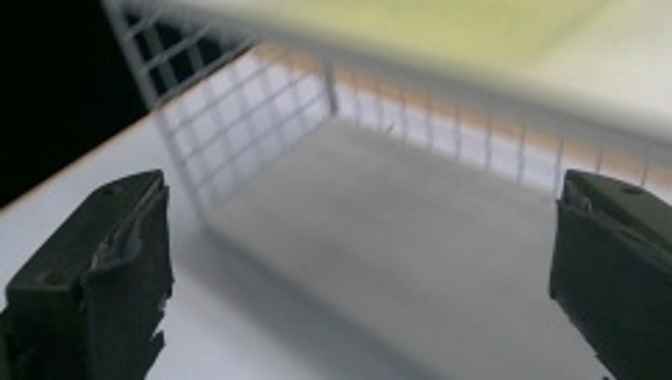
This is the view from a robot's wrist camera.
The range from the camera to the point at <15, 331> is 7.0 centimetres.
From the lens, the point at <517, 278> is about 35.9 centimetres away.
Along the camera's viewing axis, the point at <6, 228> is 51.4 centimetres out.
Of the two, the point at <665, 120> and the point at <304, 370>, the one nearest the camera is the point at <665, 120>.
